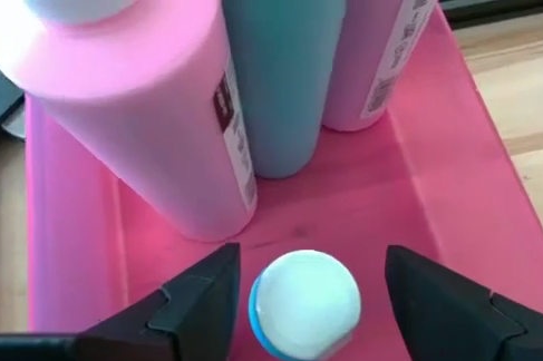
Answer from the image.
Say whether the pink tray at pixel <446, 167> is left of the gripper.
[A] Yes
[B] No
[B] No
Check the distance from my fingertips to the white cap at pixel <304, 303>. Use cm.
2.5 centimeters
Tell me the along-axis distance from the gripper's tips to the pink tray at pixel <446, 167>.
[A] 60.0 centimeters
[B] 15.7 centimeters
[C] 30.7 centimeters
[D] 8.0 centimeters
[D] 8.0 centimeters
